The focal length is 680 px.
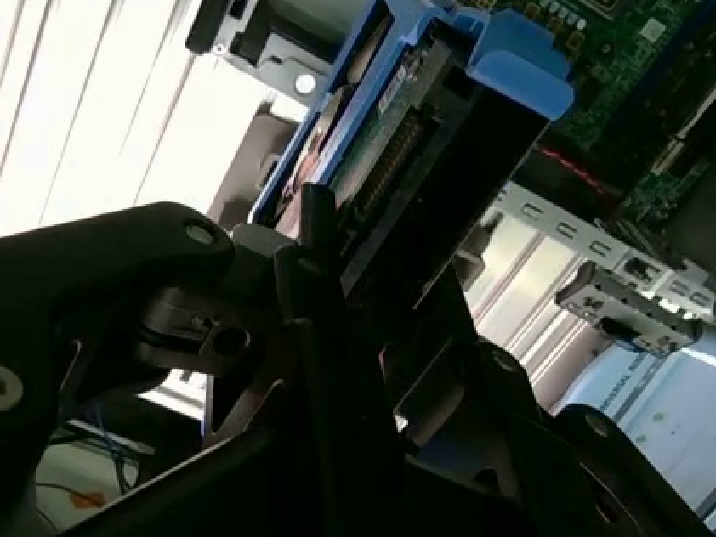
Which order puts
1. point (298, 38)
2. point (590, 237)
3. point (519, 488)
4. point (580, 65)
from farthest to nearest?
1. point (580, 65)
2. point (590, 237)
3. point (298, 38)
4. point (519, 488)

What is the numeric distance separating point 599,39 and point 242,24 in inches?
10.39

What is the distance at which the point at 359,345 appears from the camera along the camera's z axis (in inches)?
3.93

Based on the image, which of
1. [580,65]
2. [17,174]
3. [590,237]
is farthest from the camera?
[17,174]

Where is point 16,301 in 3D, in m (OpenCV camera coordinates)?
(-0.041, 0.004, 0.079)

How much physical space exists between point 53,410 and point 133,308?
0.032 metres

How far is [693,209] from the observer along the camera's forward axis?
501 mm

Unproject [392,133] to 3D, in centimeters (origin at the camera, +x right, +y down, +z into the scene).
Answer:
(0.7, -2.7, 13.8)

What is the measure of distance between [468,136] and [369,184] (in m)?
0.022

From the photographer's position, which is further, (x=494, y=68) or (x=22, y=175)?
(x=22, y=175)

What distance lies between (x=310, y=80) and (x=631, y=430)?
45.3cm

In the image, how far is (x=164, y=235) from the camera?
0.104m

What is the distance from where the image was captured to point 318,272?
11.4 centimetres

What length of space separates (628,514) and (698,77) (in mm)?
387

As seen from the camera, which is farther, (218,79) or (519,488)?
(218,79)

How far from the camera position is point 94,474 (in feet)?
5.159

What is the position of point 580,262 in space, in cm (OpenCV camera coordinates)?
(18.1, -0.4, 56.0)

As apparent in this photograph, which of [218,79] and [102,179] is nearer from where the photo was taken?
[218,79]

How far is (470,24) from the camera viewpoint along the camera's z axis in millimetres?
136

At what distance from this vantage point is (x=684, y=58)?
0.441 meters

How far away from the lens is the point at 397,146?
5.27 inches

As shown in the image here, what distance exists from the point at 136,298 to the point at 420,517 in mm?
51

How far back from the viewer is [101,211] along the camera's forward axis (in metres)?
0.527
